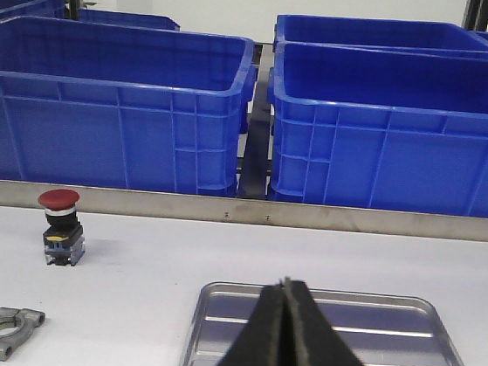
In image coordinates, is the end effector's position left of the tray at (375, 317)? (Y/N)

Y

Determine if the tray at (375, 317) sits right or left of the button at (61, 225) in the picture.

right

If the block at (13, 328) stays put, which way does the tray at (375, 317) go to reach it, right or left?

left

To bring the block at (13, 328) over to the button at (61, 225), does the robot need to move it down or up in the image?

up

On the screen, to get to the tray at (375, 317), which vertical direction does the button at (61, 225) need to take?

down

